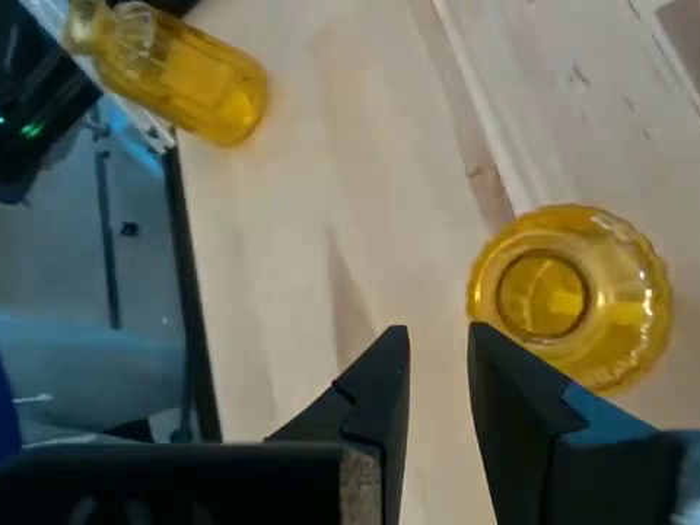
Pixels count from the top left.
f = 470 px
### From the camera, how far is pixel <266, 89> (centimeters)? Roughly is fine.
Maybe 33 centimeters.

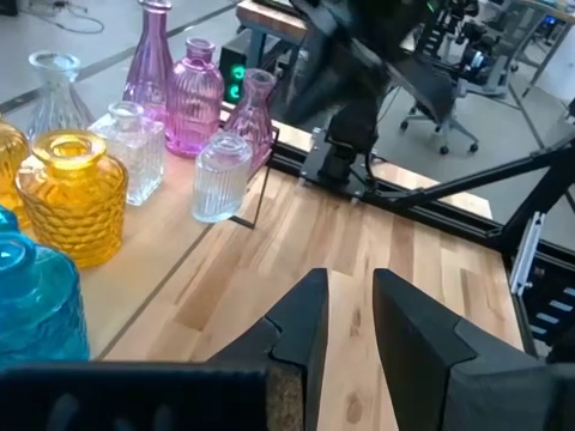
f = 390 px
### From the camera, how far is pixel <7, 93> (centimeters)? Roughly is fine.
Maybe 222 centimeters.

